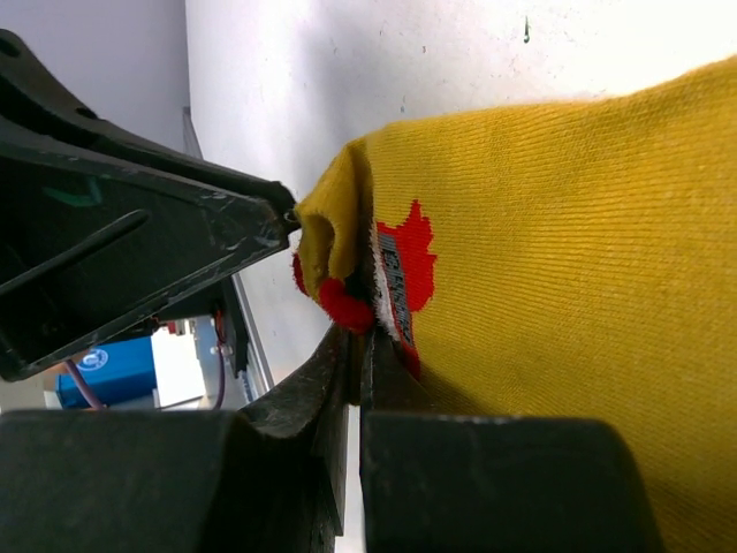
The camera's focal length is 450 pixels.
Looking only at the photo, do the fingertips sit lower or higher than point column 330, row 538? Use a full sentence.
In the photo, the fingertips appear higher than point column 330, row 538.
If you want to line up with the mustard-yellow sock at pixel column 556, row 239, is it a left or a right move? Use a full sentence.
Horizontally, the mustard-yellow sock at pixel column 556, row 239 is offset from the gripper to the right.
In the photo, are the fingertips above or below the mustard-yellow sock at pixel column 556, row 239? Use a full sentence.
In the photo, the fingertips are below the mustard-yellow sock at pixel column 556, row 239.
